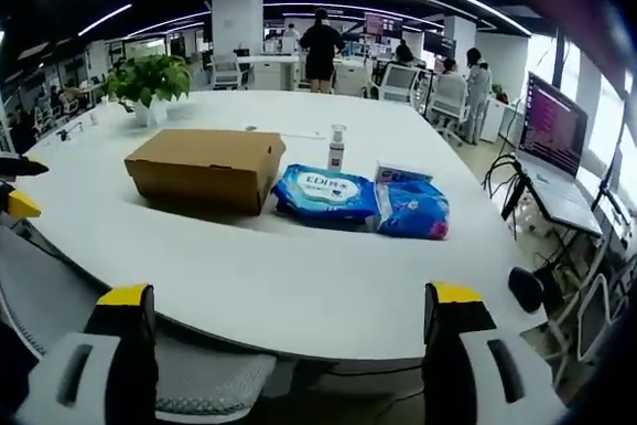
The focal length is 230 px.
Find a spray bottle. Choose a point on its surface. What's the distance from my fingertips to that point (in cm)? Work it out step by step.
Where the fingertips would meet: pixel (307, 280), depth ≈ 12.8 cm
Spray bottle: pixel (336, 148), depth ≈ 43.6 cm
Ahead = object depth - fingertip depth = 43.6 - 12.8 = 30.8 cm
Right of the fingertips ≈ 8.3 cm
Down from the fingertips ≈ -12.7 cm
Total distance = √(ahead² + right² + down²) = √(30.8² + 8.3² + (-12.7)²) = 34.3 cm
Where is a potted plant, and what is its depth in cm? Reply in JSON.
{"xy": [148, 82], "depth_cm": 68.3}
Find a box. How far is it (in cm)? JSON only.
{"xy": [224, 170], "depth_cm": 36.3}
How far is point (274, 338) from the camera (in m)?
0.227
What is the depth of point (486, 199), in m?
0.428
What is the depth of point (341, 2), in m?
4.593
